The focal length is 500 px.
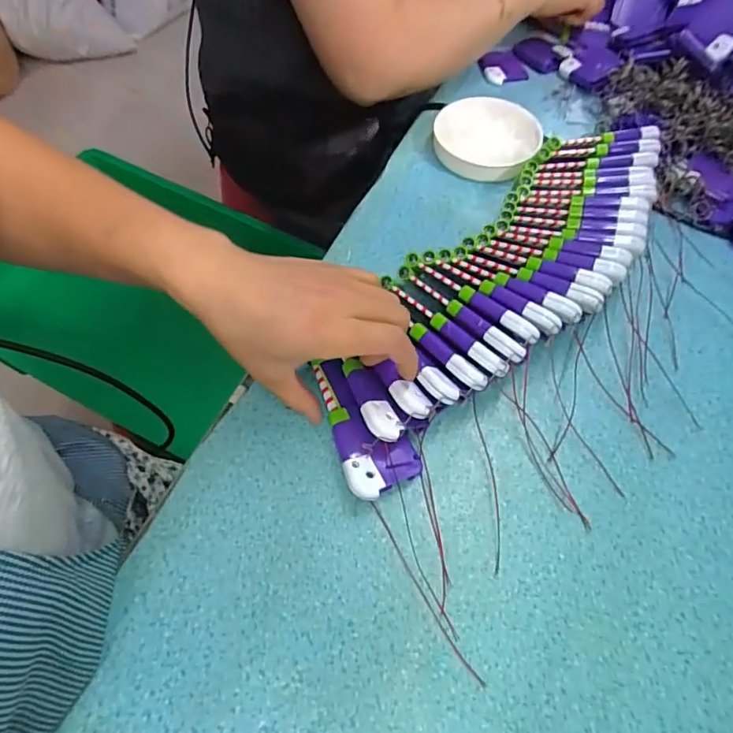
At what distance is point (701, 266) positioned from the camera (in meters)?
0.47

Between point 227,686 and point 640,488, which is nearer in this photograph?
point 227,686

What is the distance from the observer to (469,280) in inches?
15.39

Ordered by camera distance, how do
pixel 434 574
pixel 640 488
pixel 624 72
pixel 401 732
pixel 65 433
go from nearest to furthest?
1. pixel 401 732
2. pixel 434 574
3. pixel 640 488
4. pixel 65 433
5. pixel 624 72

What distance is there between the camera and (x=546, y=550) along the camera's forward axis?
0.33 metres

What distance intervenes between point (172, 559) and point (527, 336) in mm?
281

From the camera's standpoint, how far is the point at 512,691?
0.28 meters

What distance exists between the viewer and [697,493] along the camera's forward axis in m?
0.35

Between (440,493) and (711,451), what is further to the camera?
(711,451)

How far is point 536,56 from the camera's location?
0.65 meters

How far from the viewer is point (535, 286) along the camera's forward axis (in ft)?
1.25

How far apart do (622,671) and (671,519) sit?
106 mm

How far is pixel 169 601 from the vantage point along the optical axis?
0.30m

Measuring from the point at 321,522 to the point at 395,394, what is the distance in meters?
0.10

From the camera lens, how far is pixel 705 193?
0.50 meters

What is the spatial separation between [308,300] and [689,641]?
12.18 inches

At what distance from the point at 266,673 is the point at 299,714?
2.7cm

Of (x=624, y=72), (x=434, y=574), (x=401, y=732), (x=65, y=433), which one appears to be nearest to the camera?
(x=401, y=732)

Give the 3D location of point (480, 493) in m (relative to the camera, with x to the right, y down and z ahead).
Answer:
(0.078, 0.087, 0.341)

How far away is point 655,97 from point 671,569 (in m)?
0.50

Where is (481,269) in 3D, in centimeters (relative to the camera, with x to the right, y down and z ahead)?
(9.2, -7.8, 39.7)

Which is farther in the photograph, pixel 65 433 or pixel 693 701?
pixel 65 433

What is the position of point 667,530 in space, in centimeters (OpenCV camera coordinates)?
(20.3, 11.1, 33.6)
